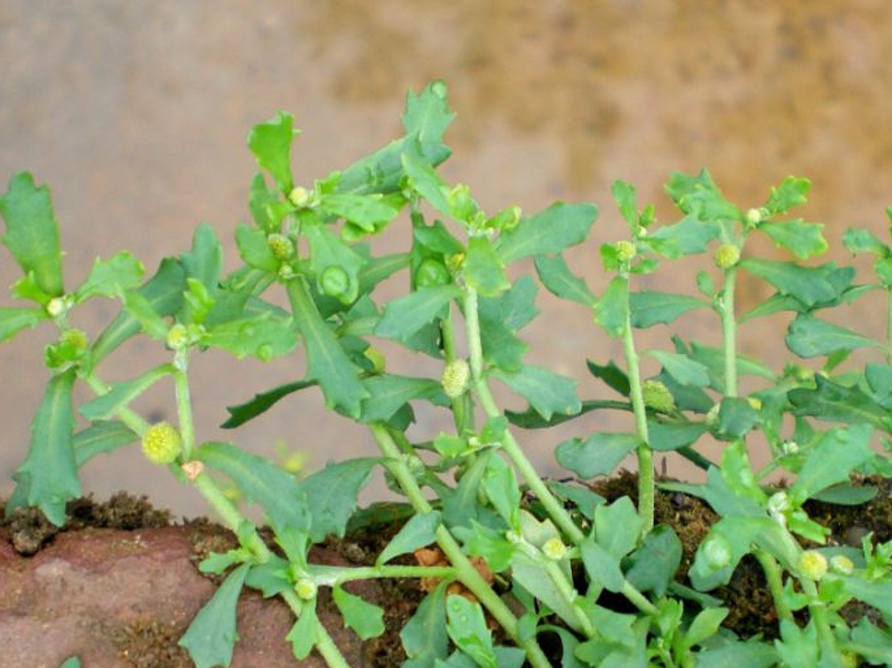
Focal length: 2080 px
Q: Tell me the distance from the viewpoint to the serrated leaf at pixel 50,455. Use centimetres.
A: 27.0 centimetres
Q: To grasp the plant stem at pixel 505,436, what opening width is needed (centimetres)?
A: 0.2 centimetres
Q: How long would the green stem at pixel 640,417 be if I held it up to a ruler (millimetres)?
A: 38 millimetres
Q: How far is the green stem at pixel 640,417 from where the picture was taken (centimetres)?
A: 30.3 centimetres
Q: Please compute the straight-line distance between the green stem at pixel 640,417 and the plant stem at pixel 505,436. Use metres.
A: 0.027 metres
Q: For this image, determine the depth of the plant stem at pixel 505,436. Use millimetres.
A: 284 millimetres
